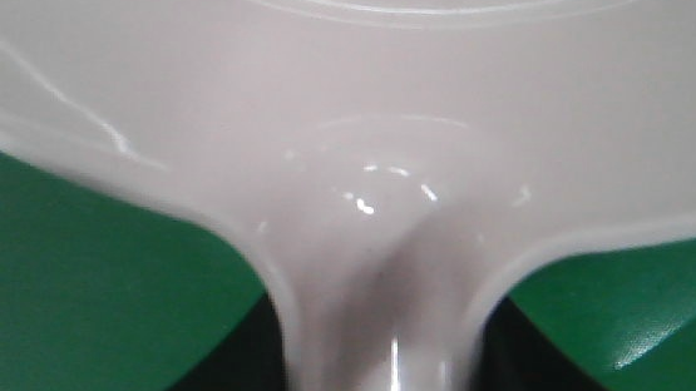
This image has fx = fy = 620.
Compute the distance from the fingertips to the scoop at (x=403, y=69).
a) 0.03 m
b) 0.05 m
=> b)
